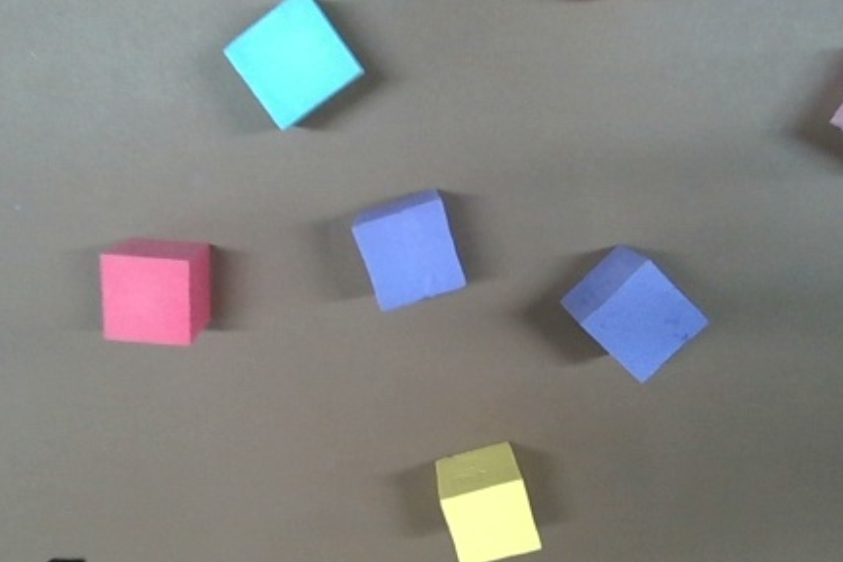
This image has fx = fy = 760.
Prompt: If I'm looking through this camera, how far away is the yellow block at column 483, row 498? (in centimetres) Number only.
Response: 52.7

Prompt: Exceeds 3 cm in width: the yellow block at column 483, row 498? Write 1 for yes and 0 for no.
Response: 1

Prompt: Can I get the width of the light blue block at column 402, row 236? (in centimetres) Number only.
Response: 5.6

